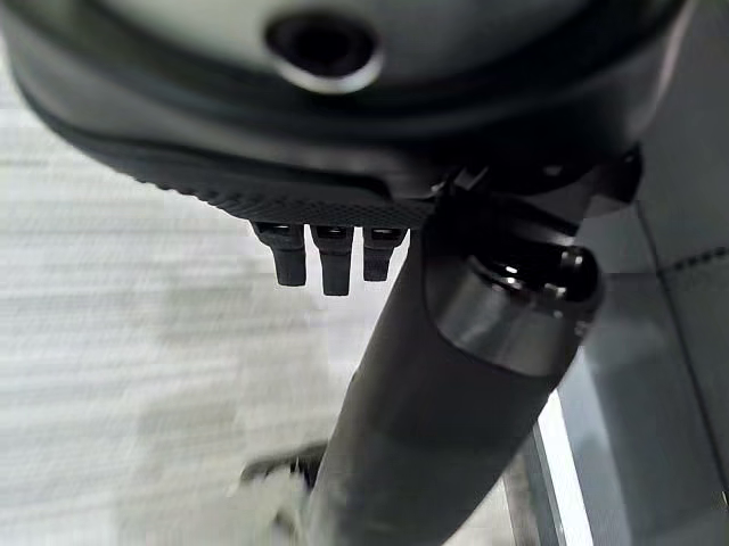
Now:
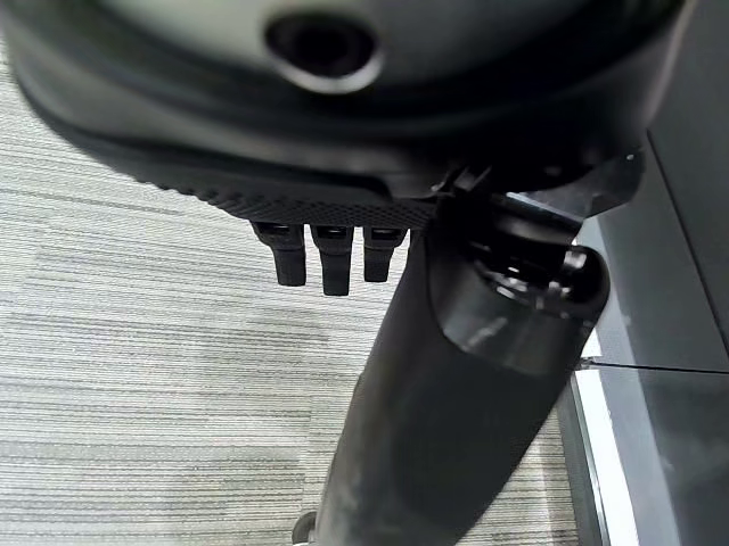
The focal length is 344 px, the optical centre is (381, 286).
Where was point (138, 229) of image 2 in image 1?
[13, 208]
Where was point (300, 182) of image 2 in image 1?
on the gripper
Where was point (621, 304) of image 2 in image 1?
hidden
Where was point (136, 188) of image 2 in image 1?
[2, 160]
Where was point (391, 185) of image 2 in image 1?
on the gripper
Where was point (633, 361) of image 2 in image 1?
hidden
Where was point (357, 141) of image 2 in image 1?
on the gripper
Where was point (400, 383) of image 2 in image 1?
on the gripper
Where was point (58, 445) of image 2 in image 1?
out of view
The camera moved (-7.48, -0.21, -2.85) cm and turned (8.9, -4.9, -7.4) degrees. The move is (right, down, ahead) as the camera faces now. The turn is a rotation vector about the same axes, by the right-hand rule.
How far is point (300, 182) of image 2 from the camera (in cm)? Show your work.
In image 1: it moves with the camera, so can't triangulate
Depth ≈ 6.4 cm
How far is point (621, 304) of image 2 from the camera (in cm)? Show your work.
In image 1: hidden, so can't triangulate
Depth ≈ 63.4 cm
